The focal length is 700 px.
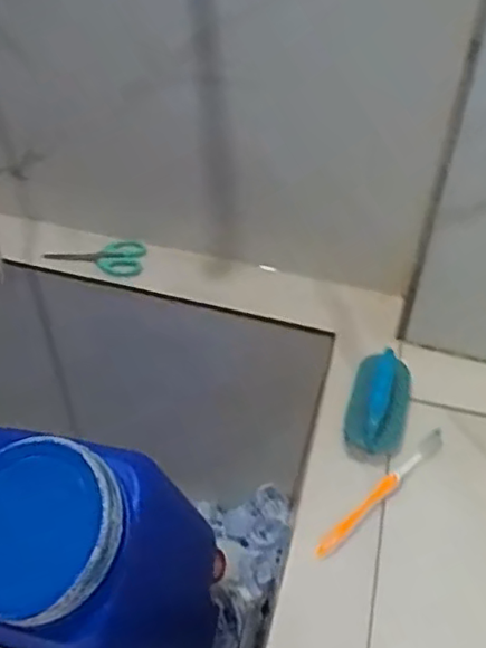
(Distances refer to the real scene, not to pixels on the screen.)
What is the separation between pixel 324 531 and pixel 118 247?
1.396ft

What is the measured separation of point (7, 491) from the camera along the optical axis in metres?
0.520

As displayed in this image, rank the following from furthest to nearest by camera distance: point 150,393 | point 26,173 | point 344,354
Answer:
point 150,393 > point 26,173 > point 344,354

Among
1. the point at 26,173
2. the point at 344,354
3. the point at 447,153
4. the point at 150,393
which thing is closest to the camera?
the point at 447,153

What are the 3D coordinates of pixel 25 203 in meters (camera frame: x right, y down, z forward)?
(-0.282, -0.156, 0.895)

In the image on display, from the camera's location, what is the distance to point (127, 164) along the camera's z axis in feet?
2.863

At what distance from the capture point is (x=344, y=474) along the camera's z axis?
0.642 meters

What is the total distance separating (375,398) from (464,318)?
15.1 centimetres

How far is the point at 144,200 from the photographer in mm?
935

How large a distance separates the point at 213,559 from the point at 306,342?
10.03 inches

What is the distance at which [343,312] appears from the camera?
77.7 cm

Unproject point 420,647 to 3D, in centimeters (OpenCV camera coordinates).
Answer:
(14.9, 26.9, 61.0)

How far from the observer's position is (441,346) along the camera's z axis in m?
0.752

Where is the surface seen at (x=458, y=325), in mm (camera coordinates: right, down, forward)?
(227, 1, 733)

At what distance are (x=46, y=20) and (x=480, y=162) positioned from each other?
1.705 ft

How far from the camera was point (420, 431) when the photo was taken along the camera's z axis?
66.4 centimetres

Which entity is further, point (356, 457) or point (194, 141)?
point (194, 141)

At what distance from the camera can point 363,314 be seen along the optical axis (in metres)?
0.773

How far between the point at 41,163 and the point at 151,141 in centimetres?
13.5

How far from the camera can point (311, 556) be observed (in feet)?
1.919

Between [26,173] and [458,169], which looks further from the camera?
[26,173]

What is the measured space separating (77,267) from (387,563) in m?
0.468
